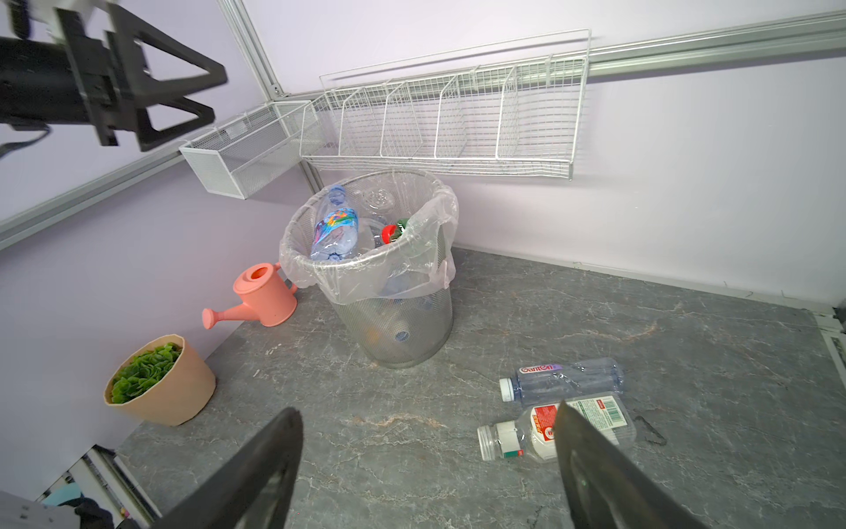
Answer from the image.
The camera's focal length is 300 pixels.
**Question:** Mirror this picture across its vertical midline: is the purple-labelled bottle at 561,378 now left or right of centre?
**Answer:** Left

**Question:** If this photo were flipped top to bottom, which half would the purple-labelled bottle at 561,378 appear in, right or left?
**Answer:** Right

